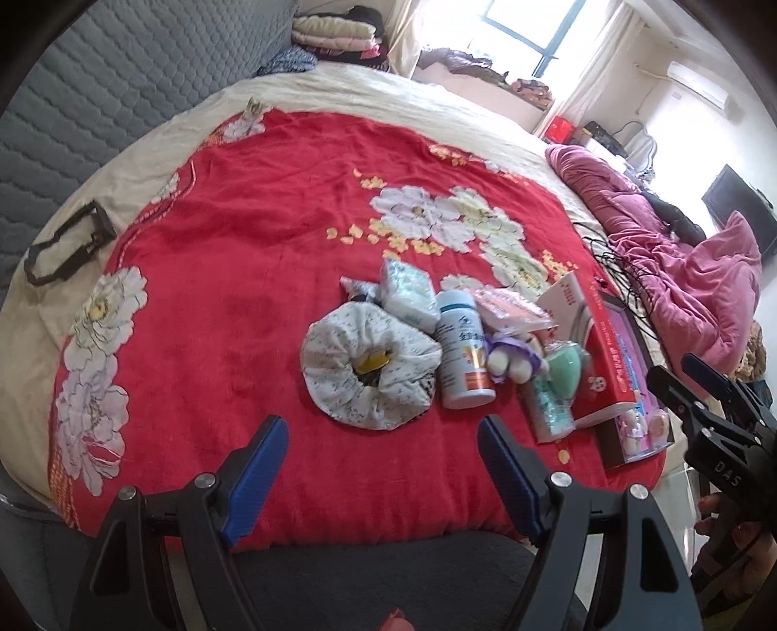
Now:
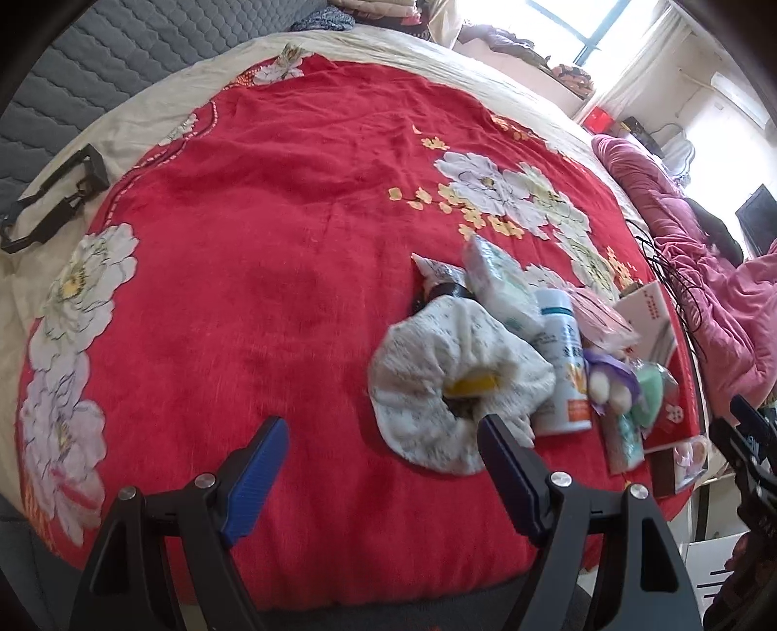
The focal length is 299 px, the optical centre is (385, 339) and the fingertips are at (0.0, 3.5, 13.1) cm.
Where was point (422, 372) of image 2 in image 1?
[331, 351]
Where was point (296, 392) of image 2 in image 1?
[258, 375]
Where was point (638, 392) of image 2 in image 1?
[539, 363]
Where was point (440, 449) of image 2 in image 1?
[354, 408]
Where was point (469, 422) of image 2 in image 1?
[374, 388]
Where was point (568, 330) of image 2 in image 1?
[464, 320]
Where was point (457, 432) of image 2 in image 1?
[364, 394]
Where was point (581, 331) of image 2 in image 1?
[484, 320]
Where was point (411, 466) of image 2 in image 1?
[337, 423]
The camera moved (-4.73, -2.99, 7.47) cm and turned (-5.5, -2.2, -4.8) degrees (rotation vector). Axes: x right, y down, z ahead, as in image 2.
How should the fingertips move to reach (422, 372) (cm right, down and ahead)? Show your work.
In image 1: (331, 351)
Lens distortion: small
Corrected for the turn = (331, 351) rotated by (5.5, 2.2, 4.8) degrees = (343, 318)
Parallax in x = 343 - 422 = -79 px
Pixels from centre = 343 - 385 = -42 px
Depth = (focal length * move right - pixels from centre * move ahead) / parallax = (299 * (-4.73) - (-42) * 7.47) / (-79) = (-1414.27 - (-313.74)) / (-79) = -1100.53 / (-79) = 13.9 cm
Right of the camera = (x - centre x) * depth / focal length = (422 - 385) * 13.9 / 299 = 1.7 cm
Down from the camera = (y - centre y) * depth / focal length = (372 - 339) * 13.9 / 299 = 1.5 cm
From the fingertips = (right, down, depth) - fingertips = (1.7, 1.5, 13.9) - (0.0, 3.5, 13.1) = (1.7, -2.0, 0.8) cm
Is that point where the fingertips would close? maybe
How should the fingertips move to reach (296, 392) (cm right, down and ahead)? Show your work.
In image 1: (258, 375)
Lens distortion: small
Corrected for the turn = (258, 375) rotated by (5.5, 2.2, 4.8) degrees = (271, 336)
Parallax in y = 336 - 392 = -56 px
Pixels from centre = 336 - 339 = -3 px
Depth = (focal length * move down - pixels from centre * move ahead) / parallax = (299 * (-2.99) - (-3) * 7.47) / (-56) = (-894.01 - (-22.41)) / (-56) = -871.6 / (-56) = 15.6 cm
Right of the camera: about -4.8 cm
Down from the camera: about 2.9 cm
From the fingertips = (right, down, depth) - fingertips = (-4.8, 2.9, 15.6) - (0.0, 3.5, 13.1) = (-4.8, -0.6, 2.5) cm
Is that point where the fingertips would close? no
